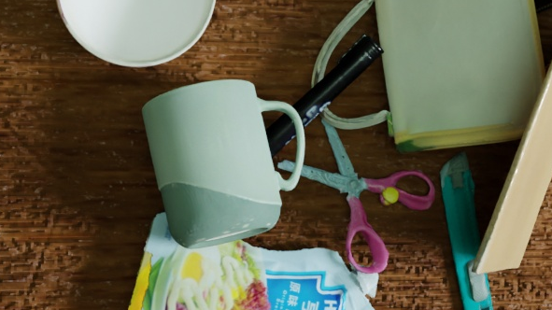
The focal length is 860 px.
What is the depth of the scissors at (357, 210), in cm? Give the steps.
Edge pixels: (324, 128), (434, 186)
True size across the line of sight ≈ 9.8 cm
Size in pixels = √((434 − 324)² + (186 − 128)²) = 124 px
Depth = focal length × true size ÷ size in pixels = 860 × 9.8 ÷ 124 = 68.0 cm
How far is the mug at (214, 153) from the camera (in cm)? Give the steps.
Edge pixels: (224, 79), (223, 242)
True size across the line of sight ≈ 11.9 cm
Size in pixels = √((224 − 223)² + (242 − 79)²) = 163 px
Depth = focal length × true size ÷ size in pixels = 860 × 11.9 ÷ 163 = 62.8 cm
